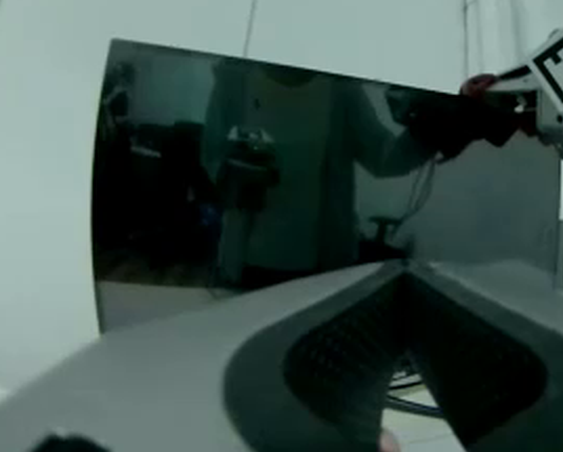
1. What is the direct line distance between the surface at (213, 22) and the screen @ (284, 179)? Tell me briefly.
About 14.6 in.
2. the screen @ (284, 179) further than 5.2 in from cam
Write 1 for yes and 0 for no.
1
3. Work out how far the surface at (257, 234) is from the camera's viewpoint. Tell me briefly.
Approximately 13.0 in.
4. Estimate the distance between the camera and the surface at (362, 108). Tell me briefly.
Estimated at 12.3 in.
